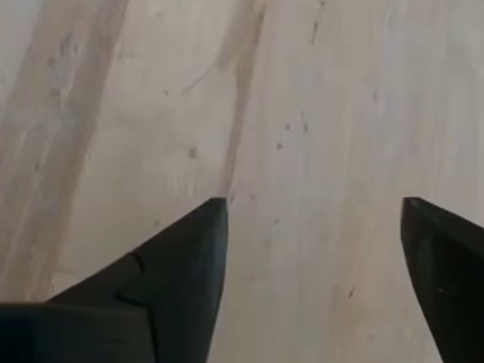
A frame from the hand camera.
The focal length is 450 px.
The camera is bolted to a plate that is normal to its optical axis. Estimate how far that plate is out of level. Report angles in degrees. 21 degrees
